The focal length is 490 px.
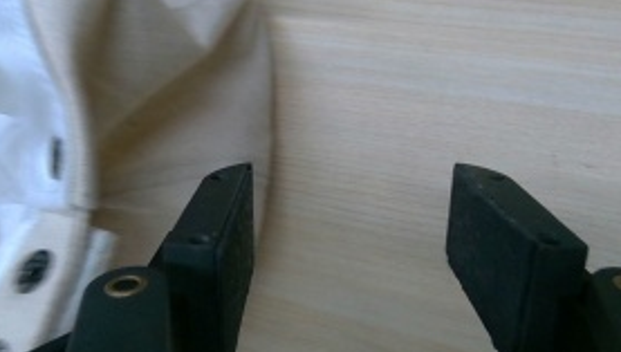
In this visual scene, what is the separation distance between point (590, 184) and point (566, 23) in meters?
0.06

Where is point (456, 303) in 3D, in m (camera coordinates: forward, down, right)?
(0.152, 0.040, 0.046)

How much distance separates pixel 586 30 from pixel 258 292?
14.4 centimetres

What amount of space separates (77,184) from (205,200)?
4.0 centimetres

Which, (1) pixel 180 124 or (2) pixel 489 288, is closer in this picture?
(2) pixel 489 288

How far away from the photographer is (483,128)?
0.541 feet

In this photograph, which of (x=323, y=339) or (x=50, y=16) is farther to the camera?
(x=323, y=339)

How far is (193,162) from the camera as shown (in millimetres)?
168

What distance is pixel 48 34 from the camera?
12.7 cm

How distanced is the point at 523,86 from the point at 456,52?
0.087ft

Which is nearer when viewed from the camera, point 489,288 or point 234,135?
point 489,288

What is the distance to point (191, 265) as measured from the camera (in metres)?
0.07

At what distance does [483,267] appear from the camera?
8.5 centimetres

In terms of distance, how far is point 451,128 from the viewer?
168 millimetres

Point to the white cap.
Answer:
[41, 126]

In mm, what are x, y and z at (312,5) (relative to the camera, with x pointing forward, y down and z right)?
(200, -70, 1)

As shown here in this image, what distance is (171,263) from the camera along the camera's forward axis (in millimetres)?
72

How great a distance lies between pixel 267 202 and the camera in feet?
0.59
